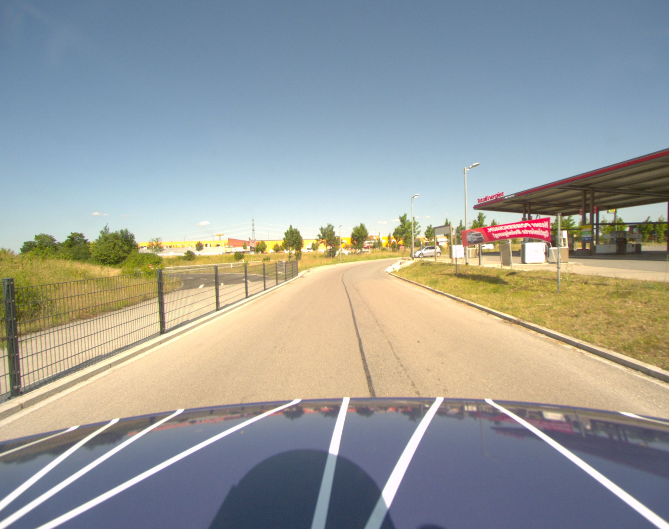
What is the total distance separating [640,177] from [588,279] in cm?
1792

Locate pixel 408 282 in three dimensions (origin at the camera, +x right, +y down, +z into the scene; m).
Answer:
(4.04, 0.96, 14.88)

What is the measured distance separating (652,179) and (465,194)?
1833 centimetres

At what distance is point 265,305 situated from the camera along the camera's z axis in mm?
10134

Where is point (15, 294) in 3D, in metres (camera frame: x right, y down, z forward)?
(-11.26, 1.05, 10.37)

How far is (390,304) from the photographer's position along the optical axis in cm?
903

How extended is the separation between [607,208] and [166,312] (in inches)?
1646

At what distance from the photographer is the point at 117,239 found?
8130 cm

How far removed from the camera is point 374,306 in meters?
9.07

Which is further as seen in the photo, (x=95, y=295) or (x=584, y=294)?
(x=95, y=295)

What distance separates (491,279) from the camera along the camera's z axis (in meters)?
10.5

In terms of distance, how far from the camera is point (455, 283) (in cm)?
1171

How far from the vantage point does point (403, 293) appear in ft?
37.1

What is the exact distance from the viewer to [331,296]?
11.6 meters

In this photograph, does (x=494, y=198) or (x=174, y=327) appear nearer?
(x=174, y=327)

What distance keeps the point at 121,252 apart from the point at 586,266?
97.7 m

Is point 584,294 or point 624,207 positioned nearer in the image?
point 584,294

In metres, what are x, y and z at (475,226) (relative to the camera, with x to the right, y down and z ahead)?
(23.07, -6.20, 44.02)

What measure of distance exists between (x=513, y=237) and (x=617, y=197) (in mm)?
27304

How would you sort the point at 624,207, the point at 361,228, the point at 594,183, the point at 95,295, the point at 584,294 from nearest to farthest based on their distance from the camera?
the point at 584,294, the point at 95,295, the point at 594,183, the point at 624,207, the point at 361,228

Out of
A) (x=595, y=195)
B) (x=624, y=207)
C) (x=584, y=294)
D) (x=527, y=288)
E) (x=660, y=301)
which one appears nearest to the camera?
(x=660, y=301)

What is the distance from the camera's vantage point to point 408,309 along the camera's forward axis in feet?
27.1

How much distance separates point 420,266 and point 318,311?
39.5 ft
